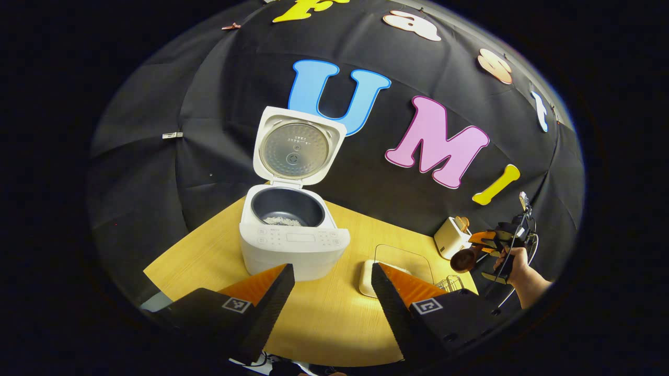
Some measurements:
the spot at pixel (343, 77) depth (from camera): 413 mm
3D distance between the spot at pixel (373, 189) and the spot at pixel (246, 204): 486 mm
the spot at pixel (246, 204) range from camera: 375 mm
the spot at pixel (376, 241) distance from lens: 643 mm
closest between the spot at pixel (373, 189) and the spot at pixel (330, 262): the spot at pixel (330, 262)
